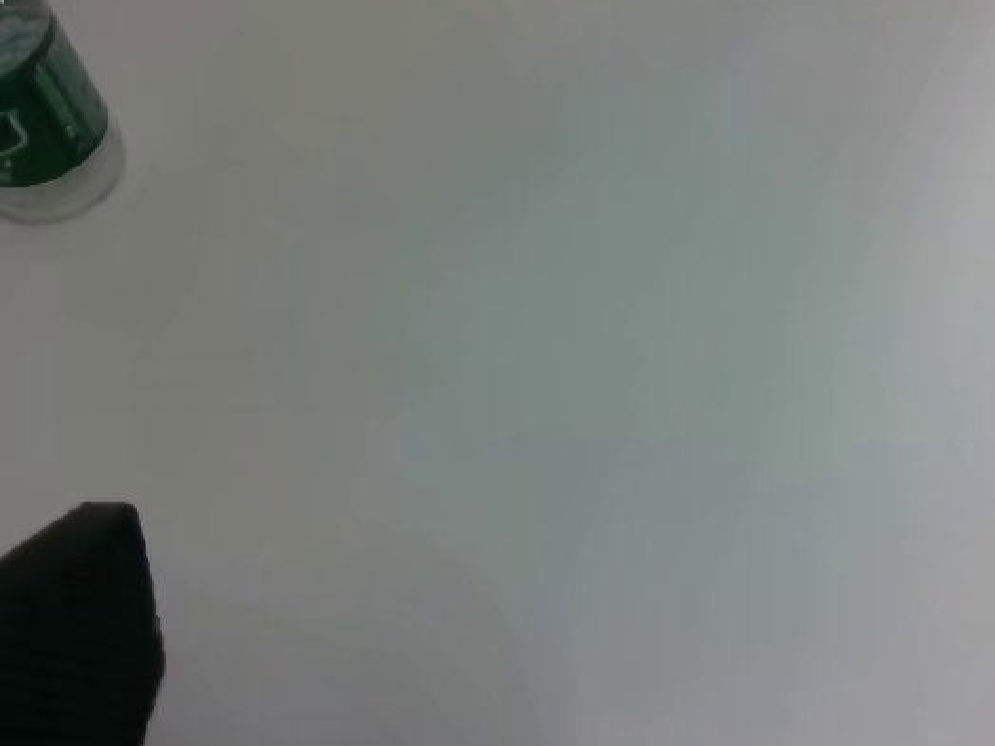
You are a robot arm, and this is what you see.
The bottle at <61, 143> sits 0.314 m from the gripper's fingertips.
